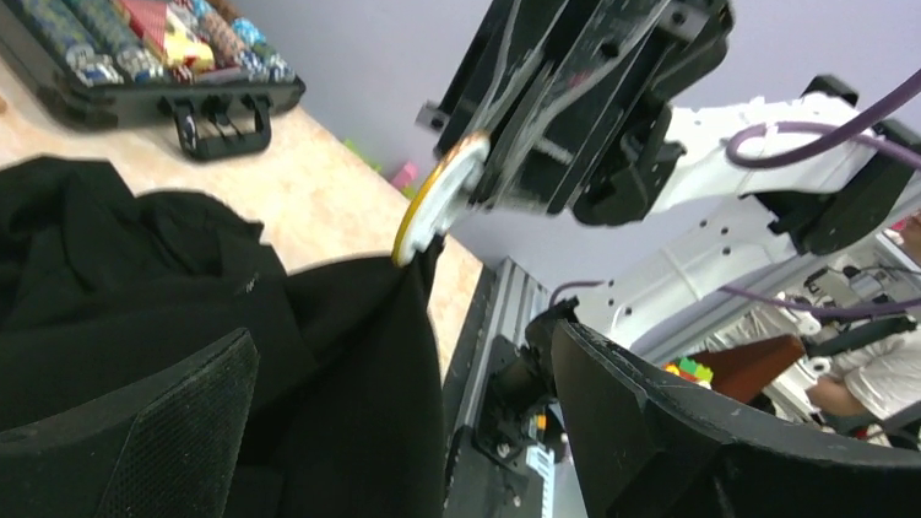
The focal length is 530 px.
the black garment @ (63, 281) fingertip range - 0.318 m
